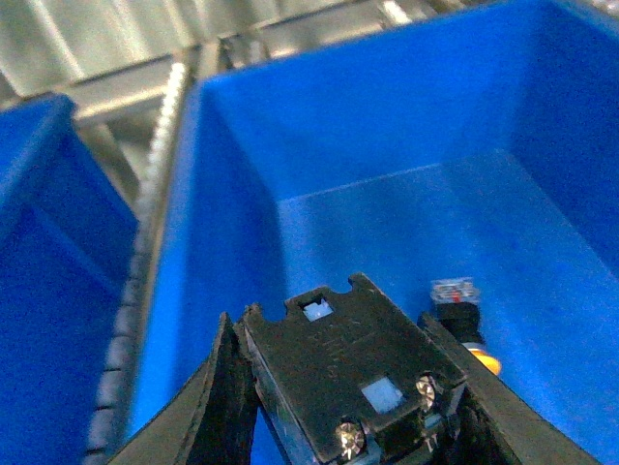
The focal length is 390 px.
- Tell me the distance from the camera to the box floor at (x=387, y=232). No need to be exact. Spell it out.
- four hundred twelve millimetres
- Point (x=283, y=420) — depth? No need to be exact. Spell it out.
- seventy-five millimetres
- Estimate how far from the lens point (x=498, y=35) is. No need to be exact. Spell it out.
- three hundred sixty-five millimetres
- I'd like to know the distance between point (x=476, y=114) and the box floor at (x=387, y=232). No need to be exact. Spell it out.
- one hundred sixty-two millimetres
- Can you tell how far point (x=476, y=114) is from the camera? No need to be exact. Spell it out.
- four hundred seventeen millimetres
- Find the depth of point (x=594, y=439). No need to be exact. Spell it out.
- two hundred fifty-four millimetres
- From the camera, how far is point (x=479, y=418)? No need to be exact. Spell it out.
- sixty-five millimetres
